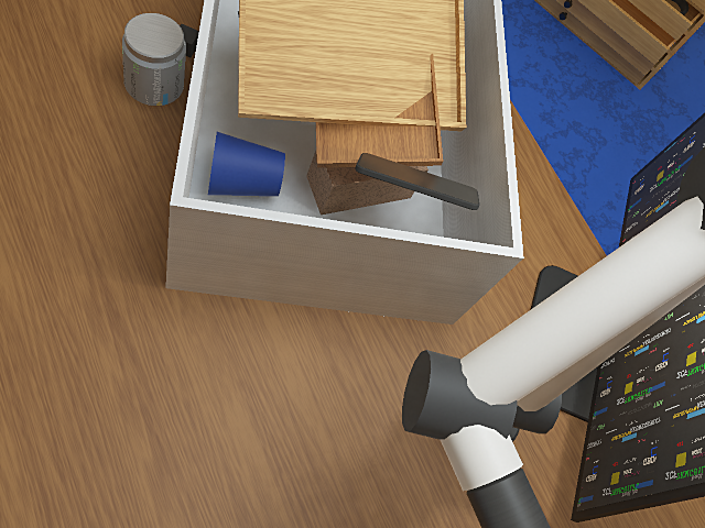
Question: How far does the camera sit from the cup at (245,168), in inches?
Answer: 37.2 in.

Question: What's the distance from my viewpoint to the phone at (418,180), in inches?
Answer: 33.7 in.

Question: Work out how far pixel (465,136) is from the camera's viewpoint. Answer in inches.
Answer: 40.8 in.

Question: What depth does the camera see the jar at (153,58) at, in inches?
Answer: 37.5 in.

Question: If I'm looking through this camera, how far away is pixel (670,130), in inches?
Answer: 96.7 in.

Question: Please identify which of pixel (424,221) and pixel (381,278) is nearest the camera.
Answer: Pixel (381,278).

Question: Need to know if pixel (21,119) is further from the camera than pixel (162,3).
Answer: No.

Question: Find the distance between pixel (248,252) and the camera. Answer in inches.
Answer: 32.6 in.

